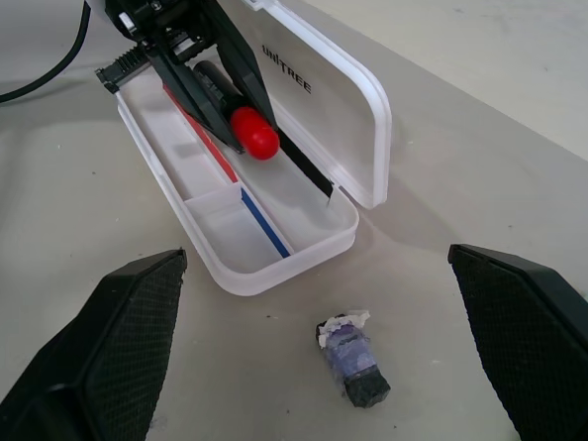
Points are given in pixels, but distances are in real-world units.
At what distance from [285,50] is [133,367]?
0.180 metres

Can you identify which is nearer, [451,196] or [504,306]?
[504,306]

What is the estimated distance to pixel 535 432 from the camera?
69 millimetres

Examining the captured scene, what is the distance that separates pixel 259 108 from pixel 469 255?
0.147m

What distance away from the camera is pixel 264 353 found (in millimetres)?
183

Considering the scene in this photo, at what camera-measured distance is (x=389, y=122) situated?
0.166m

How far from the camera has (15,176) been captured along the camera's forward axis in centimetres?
25.2

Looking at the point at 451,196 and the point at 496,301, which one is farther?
the point at 451,196

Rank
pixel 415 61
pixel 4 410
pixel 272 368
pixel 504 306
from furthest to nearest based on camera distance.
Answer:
pixel 415 61, pixel 272 368, pixel 504 306, pixel 4 410

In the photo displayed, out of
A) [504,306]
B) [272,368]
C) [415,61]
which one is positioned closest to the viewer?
[504,306]

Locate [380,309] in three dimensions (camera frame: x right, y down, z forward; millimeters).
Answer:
(44, 46, 200)

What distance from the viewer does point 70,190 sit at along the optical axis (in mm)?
247

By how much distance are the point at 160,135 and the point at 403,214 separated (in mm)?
179

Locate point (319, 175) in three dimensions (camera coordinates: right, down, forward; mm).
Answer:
(15, -27, 234)

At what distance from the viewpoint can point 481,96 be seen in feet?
1.136

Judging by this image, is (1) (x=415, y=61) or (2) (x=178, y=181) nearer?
(2) (x=178, y=181)

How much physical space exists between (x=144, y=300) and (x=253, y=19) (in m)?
0.190

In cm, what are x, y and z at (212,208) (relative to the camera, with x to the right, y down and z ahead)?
(-4.9, -0.7, 23.6)

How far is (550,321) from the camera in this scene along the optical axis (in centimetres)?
6.5

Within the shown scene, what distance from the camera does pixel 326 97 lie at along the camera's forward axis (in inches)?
7.72

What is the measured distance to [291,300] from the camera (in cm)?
20.1

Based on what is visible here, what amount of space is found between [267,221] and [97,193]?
11.4 centimetres

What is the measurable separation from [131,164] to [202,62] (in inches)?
3.41
